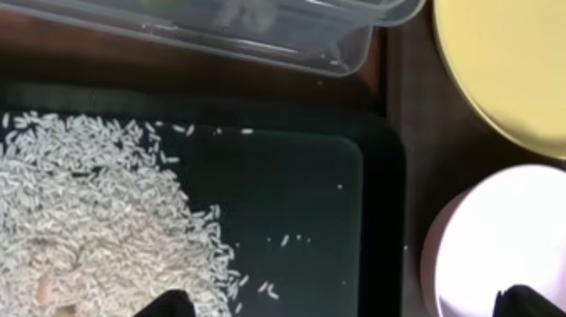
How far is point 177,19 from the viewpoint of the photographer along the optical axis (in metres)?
0.29

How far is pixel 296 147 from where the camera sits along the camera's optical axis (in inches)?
12.14

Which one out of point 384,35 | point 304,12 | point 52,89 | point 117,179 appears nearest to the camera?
point 304,12

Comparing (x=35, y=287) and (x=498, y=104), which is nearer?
(x=35, y=287)

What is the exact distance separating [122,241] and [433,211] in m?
0.17

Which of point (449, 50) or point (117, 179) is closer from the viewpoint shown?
point (117, 179)

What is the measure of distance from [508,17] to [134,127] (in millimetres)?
241

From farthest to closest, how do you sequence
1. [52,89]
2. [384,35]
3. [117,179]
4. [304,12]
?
[384,35], [117,179], [52,89], [304,12]

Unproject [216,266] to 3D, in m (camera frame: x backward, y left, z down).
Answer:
(-0.296, 0.034, 0.057)

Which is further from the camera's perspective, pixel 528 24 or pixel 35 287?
pixel 528 24

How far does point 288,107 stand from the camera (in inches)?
11.22

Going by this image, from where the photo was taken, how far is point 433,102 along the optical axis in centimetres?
32.5

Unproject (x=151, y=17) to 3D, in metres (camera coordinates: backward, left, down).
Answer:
(-0.293, 0.069, -0.075)

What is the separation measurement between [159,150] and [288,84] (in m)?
0.08

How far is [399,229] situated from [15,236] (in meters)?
0.19

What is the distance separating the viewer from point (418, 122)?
1.056 feet

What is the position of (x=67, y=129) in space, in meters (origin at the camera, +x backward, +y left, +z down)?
(-0.288, 0.108, -0.015)

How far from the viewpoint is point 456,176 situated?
1.064 feet

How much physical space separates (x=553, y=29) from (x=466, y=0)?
6.7 cm

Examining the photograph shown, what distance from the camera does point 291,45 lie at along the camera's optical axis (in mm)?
308

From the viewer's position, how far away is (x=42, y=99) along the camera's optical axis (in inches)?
10.74

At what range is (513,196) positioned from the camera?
0.31m
